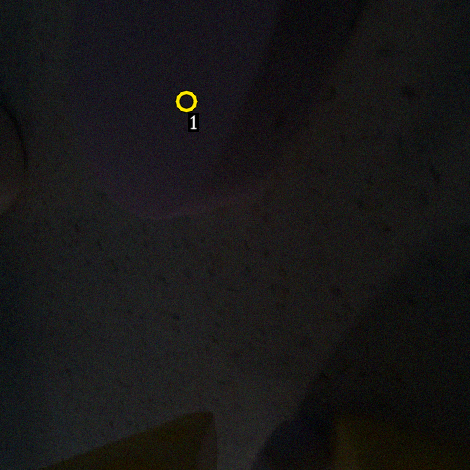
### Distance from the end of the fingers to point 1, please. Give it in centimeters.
6.8 cm

